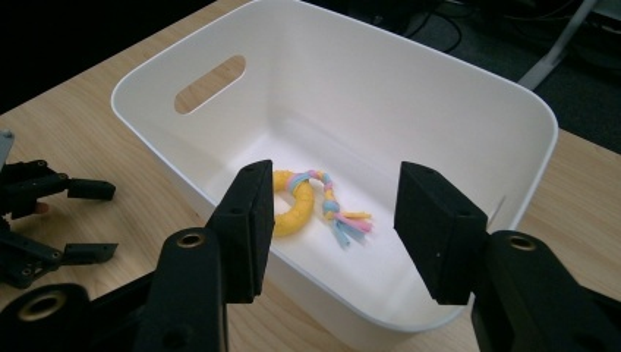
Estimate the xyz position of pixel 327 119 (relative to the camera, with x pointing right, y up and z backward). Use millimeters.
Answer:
(19, 63, -356)

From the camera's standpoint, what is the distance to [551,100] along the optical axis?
130.4cm

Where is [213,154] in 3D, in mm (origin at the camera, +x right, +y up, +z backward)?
(-102, 22, -335)

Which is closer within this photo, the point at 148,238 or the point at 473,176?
the point at 473,176

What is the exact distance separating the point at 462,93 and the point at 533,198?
169 millimetres

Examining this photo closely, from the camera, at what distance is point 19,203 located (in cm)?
28.5

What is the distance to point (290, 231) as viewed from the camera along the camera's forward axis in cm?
30.4

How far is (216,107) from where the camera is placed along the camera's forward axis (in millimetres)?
307

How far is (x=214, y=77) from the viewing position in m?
0.46

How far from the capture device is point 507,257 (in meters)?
0.06

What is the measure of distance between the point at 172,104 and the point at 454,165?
246 millimetres

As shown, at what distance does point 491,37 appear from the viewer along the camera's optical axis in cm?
155.4

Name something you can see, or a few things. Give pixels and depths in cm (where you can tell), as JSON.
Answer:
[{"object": "white bin", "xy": [511, 94], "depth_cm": 20.5}, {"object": "yellow ring toy", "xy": [295, 211]}]

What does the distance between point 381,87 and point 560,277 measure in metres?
0.24

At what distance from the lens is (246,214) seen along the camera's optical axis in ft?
0.23

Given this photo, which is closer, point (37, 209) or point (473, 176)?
point (473, 176)

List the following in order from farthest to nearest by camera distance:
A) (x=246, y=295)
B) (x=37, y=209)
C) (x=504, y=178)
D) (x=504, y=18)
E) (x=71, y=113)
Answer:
(x=504, y=18)
(x=71, y=113)
(x=37, y=209)
(x=504, y=178)
(x=246, y=295)

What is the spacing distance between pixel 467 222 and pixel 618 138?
157.6 centimetres
